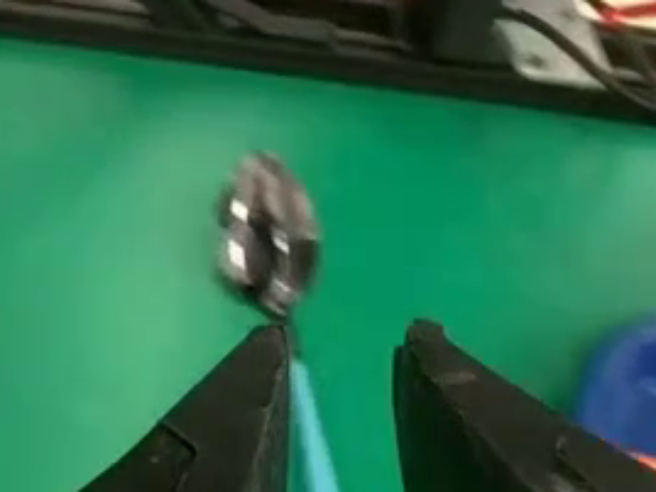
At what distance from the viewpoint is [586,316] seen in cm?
31.8

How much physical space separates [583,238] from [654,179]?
0.203 ft

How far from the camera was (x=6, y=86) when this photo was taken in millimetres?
353

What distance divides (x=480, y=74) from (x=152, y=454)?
1.158 ft

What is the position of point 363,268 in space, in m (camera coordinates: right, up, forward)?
(0.013, -0.009, 0.315)

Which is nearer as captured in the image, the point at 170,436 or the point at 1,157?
the point at 170,436

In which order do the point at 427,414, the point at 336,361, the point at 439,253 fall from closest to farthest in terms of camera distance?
the point at 427,414 → the point at 336,361 → the point at 439,253

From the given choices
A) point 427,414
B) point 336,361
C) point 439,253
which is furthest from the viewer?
point 439,253

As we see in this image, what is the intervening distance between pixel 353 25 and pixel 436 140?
78 mm

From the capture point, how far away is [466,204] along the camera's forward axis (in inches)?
13.72

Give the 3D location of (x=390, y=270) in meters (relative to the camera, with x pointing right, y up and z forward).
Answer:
(0.024, -0.010, 0.317)

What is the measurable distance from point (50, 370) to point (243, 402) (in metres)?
0.203

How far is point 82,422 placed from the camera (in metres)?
0.252

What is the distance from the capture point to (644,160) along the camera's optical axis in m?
0.389

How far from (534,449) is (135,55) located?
1.139 feet

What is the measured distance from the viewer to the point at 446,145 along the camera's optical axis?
14.71 inches

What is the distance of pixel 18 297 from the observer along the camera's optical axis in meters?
0.279

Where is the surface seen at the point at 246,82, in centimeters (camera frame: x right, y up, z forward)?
(-4.0, 7.9, 38.1)

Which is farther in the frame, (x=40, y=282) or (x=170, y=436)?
(x=40, y=282)

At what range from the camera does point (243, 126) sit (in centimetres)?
36.0

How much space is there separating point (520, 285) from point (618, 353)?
5.4 cm

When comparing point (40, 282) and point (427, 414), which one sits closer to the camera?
point (427, 414)

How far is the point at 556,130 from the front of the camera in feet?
1.292
